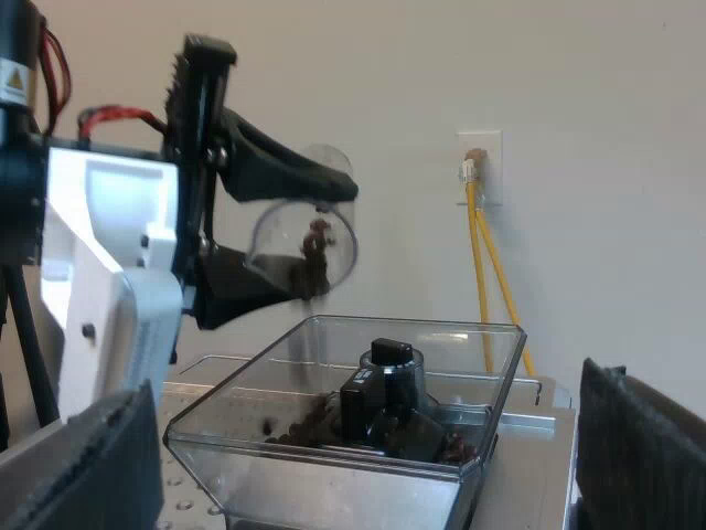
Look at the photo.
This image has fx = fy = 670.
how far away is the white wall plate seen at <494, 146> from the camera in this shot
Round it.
107 cm

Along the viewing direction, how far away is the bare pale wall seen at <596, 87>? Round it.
101 cm

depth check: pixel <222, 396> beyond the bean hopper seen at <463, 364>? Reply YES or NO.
NO

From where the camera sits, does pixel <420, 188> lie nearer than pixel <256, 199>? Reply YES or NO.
NO

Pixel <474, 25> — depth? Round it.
103 cm

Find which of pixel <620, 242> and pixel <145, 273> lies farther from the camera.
Pixel <620, 242>

